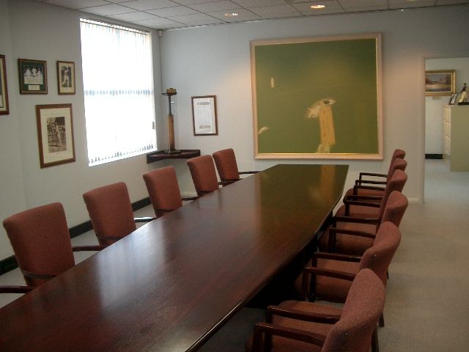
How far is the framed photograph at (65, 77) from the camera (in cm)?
541.0
